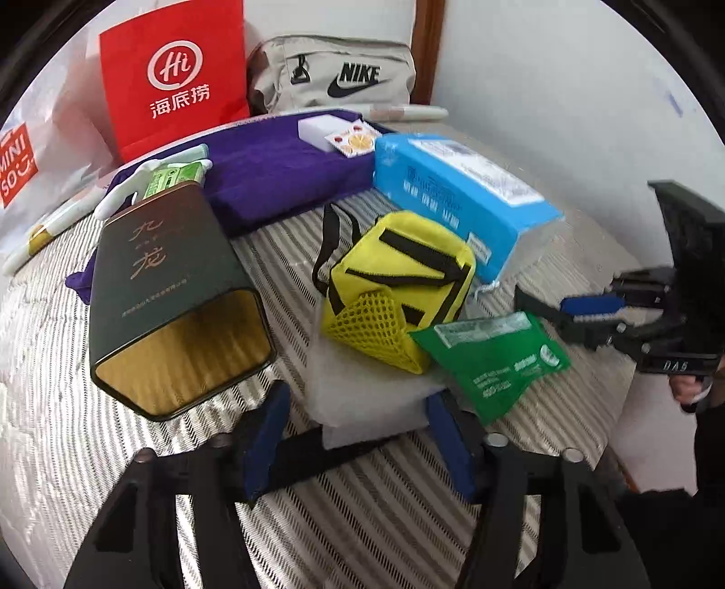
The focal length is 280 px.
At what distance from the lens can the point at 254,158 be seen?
0.287 meters

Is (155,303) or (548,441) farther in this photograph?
(548,441)

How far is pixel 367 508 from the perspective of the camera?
0.104m

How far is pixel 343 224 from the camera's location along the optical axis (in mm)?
219

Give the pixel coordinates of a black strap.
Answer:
(308,462)

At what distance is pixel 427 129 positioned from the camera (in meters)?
0.445

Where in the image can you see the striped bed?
[91,453]

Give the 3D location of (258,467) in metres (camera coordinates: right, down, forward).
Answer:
(-0.031, 0.047, 0.073)

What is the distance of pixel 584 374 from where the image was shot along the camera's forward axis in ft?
0.500

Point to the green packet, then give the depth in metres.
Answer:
(494,363), 0.132 metres

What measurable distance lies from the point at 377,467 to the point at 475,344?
0.078 metres

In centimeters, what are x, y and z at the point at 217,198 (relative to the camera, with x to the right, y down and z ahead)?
(-10.1, -8.4, 17.0)

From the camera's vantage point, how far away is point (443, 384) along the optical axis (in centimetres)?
12.2

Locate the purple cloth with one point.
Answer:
(272, 172)

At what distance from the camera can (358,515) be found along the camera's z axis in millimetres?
101

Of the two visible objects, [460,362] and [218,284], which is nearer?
[218,284]

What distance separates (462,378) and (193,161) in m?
0.313

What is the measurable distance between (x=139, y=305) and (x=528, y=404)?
202 mm

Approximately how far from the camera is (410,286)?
0.513 ft

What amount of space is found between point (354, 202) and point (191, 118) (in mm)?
328

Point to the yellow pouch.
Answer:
(399, 290)

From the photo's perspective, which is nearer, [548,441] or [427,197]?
[548,441]

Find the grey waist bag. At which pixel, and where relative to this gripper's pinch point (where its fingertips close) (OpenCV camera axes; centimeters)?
[335,77], offset (-3.7, -44.2, 21.8)
